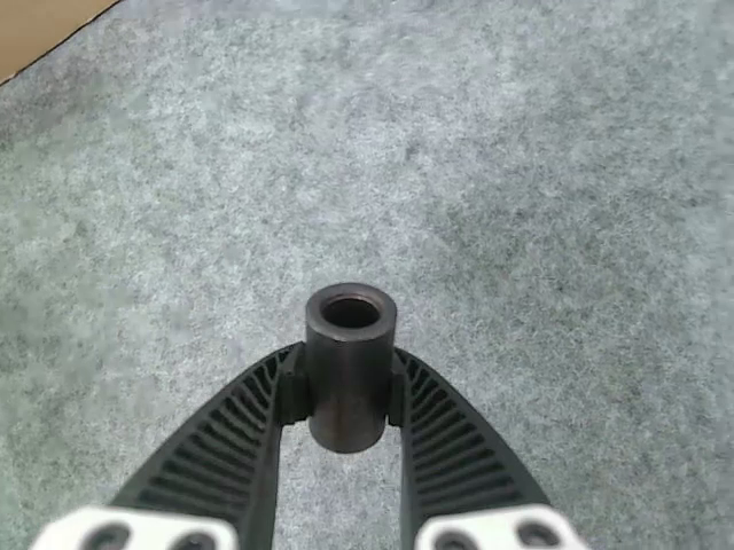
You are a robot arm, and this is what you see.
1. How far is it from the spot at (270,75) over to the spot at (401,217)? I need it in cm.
9.4 cm
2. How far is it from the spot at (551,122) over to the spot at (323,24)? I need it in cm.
11.3 cm
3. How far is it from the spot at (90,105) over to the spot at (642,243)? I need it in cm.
26.1 cm
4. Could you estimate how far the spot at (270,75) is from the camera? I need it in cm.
24.0 cm
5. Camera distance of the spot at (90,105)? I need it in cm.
25.9 cm
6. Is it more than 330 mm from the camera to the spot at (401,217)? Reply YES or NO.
NO
